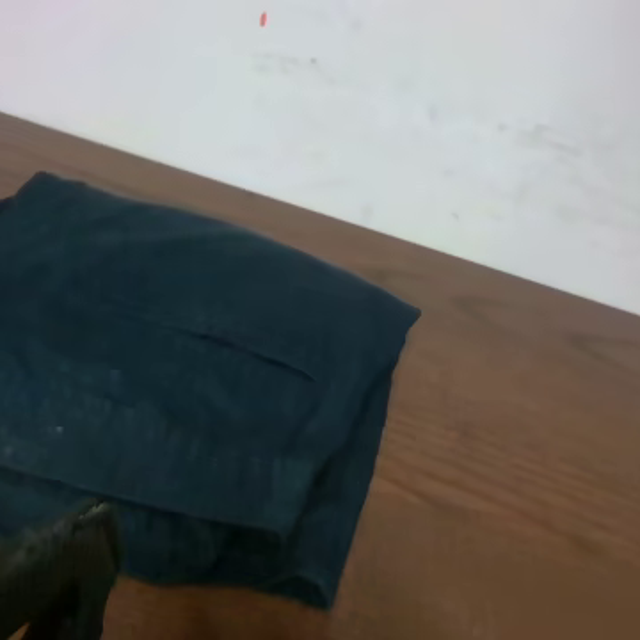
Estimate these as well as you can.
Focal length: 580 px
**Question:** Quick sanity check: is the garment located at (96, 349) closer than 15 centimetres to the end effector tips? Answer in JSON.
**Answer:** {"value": false}

